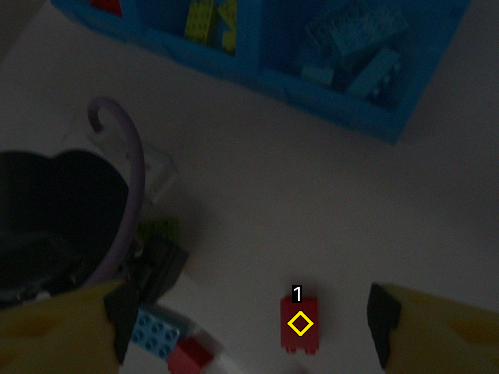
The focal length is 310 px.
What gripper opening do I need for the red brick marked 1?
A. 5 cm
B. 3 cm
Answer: B. 3 cm
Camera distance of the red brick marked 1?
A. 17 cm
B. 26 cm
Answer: B. 26 cm
